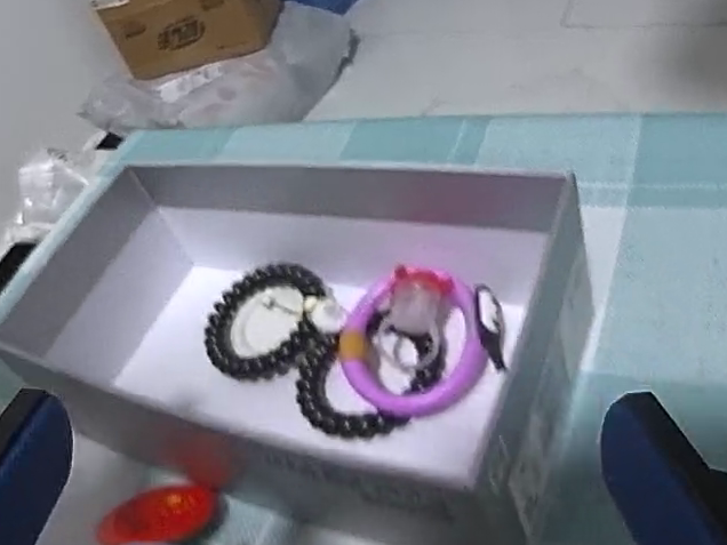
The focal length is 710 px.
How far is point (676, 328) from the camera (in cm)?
20.7
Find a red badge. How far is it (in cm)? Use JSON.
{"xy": [172, 513], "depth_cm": 20.2}
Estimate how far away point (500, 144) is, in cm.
30.9
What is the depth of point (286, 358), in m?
0.24
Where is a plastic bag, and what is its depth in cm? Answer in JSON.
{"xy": [273, 85], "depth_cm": 111.4}
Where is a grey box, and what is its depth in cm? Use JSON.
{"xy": [108, 327], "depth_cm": 27.3}
